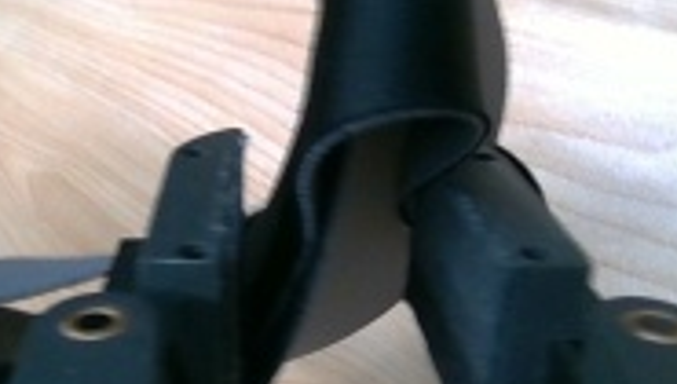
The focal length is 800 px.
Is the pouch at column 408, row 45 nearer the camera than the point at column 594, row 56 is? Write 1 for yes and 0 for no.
1
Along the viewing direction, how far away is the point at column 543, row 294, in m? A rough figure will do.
0.08m
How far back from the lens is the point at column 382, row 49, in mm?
81mm
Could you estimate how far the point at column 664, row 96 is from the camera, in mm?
227mm
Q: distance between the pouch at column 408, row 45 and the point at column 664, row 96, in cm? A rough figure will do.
17cm
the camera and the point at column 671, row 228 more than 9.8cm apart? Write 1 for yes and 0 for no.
1
